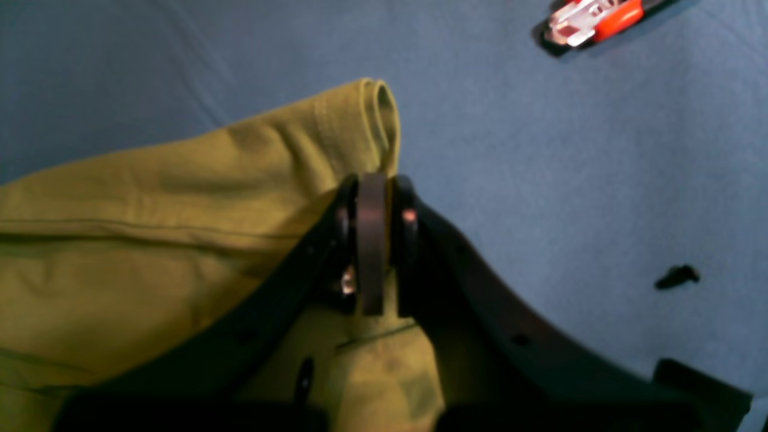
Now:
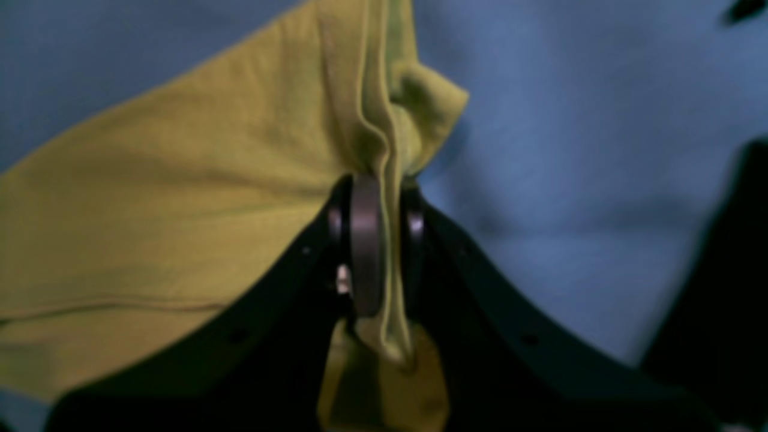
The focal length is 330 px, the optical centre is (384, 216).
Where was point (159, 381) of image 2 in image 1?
on the gripper
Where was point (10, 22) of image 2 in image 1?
[65, 135]
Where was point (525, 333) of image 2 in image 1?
on the gripper
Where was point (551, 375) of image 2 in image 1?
on the gripper
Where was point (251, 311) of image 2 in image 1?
on the gripper
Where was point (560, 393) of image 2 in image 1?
on the gripper
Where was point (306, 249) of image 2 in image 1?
on the gripper
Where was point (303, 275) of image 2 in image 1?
on the gripper
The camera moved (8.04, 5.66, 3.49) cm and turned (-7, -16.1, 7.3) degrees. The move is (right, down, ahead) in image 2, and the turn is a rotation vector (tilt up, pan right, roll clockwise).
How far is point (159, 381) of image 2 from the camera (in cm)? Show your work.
Same point in image 1: it moves with the camera, so can't triangulate
Depth ≈ 4.7 cm
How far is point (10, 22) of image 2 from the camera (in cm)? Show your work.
Same point in image 1: (65, 135)
Lens distortion: too large to triangulate
Depth ≈ 17.0 cm
